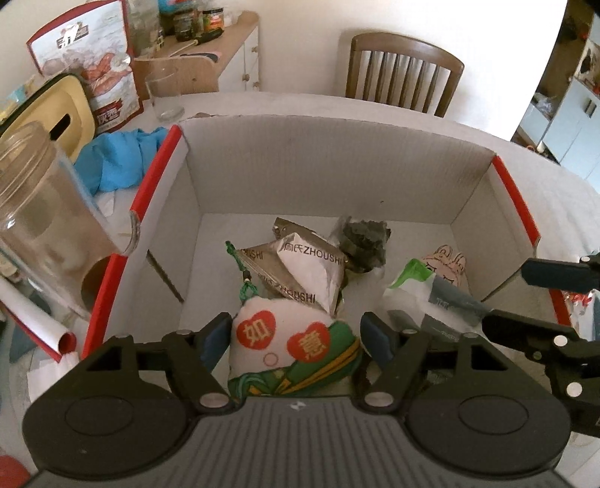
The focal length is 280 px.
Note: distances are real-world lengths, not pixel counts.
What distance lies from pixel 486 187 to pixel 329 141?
5.90 inches

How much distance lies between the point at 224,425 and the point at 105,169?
326 millimetres

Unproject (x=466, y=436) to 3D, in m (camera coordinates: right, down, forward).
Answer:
(0.035, 0.039, 0.041)

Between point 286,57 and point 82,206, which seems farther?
point 286,57

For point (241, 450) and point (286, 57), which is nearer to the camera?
point (241, 450)

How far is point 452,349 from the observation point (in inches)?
3.21

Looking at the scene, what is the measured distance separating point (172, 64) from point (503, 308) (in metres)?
0.57

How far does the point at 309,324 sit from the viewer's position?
0.13m

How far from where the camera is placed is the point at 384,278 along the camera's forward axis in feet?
0.79

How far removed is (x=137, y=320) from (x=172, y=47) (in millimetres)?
722

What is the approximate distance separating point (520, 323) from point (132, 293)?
0.631 feet

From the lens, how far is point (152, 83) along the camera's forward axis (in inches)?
11.94

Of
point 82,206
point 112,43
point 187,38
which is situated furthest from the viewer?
point 187,38

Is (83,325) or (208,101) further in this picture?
(208,101)

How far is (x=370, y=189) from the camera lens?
0.793 feet

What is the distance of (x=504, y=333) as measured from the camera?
10.6 cm

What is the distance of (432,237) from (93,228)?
0.950 feet

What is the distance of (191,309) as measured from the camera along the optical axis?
0.21m

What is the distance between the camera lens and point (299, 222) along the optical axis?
0.879 ft

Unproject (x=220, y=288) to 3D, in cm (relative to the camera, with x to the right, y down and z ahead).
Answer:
(-6.5, 3.2, 22.8)

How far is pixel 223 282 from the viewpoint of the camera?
0.23 m

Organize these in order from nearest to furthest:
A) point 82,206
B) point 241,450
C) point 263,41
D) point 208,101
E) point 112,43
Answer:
1. point 241,450
2. point 82,206
3. point 112,43
4. point 208,101
5. point 263,41

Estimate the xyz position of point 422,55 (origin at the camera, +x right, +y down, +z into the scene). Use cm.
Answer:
(44.2, -68.9, 74.5)
